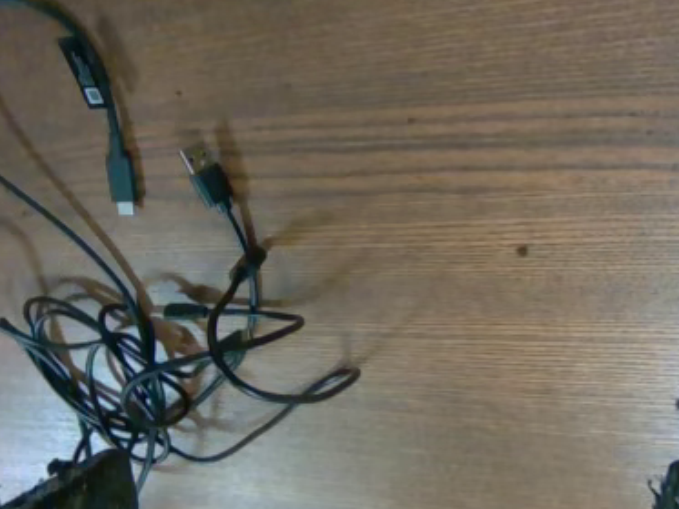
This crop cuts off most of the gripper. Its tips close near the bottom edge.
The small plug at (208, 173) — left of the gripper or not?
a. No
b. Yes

b

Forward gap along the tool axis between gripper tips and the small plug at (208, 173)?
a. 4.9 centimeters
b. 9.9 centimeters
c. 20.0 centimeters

c

